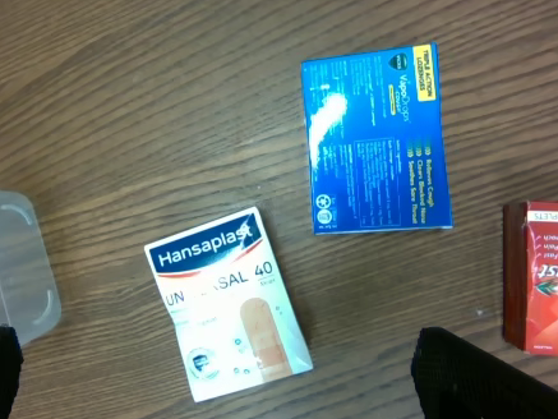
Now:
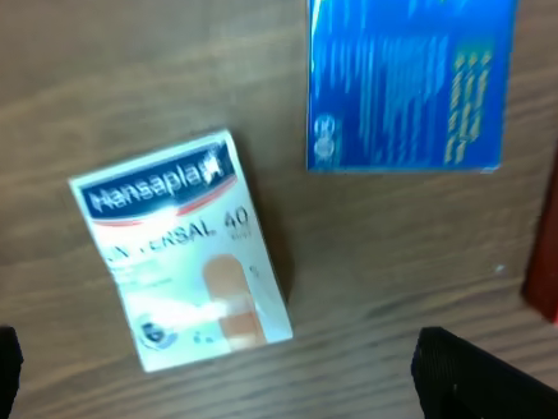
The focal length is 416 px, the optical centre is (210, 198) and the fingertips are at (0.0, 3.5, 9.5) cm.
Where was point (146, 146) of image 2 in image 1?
[197, 223]
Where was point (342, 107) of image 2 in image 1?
[335, 188]
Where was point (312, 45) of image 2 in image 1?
[310, 147]
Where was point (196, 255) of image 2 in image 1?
[234, 298]
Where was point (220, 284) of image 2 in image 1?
[253, 321]
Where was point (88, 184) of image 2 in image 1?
[156, 247]
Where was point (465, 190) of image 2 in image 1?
[439, 249]
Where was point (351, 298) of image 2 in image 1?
[361, 342]
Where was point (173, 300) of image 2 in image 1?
[217, 336]
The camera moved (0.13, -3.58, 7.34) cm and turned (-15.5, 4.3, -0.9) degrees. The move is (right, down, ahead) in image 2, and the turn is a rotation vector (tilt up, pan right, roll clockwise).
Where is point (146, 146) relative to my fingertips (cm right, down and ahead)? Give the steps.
In image 1: (197, 223)
Lens distortion: small
With the camera's turn undone = (197, 223) rotated by (15.5, -4.3, 0.9) degrees = (165, 108)
Disparity in y = 108 - 146 = -38 px
Pixels from centre = 108 - 198 = -90 px
Depth = (focal length * move down - pixels from centre * move ahead) / disparity = (416 * (-3.58) - (-90) * 7.34) / (-38) = (-1489.28 - (-660.6)) / (-38) = -828.68 / (-38) = 21.8 cm
Right of the camera = (x - centre x) * depth / focal length = (146 - 210) * 21.8 / 416 = -3.4 cm
Down from the camera = (y - centre y) * depth / focal length = (146 - 198) * 21.8 / 416 = -2.7 cm
Offset = (right, down, depth) - fingertips = (-3.4, -2.7, 21.8) - (0.0, 3.5, 9.5) = (-3.4, -6.2, 12.3) cm
Between the fingers? no
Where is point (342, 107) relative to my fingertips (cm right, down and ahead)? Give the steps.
In image 1: (335, 188)
Lens distortion: small
With the camera's turn undone = (335, 188) rotated by (15.5, -4.3, 0.9) degrees = (307, 75)
Disparity in x = 307 - 342 = -35 px
Pixels from centre = 307 - 210 = 97 px
Depth = (focal length * move right - pixels from centre * move ahead) / disparity = (416 * 0.13 - 97 * 7.34) / (-35) = (54.08 - 711.98) / (-35) = -657.9 / (-35) = 18.8 cm
Right of the camera = (x - centre x) * depth / focal length = (342 - 210) * 18.8 / 416 = 6.0 cm
Down from the camera = (y - centre y) * depth / focal length = (107 - 198) * 18.8 / 416 = -4.1 cm
Offset = (right, down, depth) - fingertips = (6.0, -4.1, 18.8) - (0.0, 3.5, 9.5) = (6.0, -7.6, 9.3) cm
Between the fingers? no
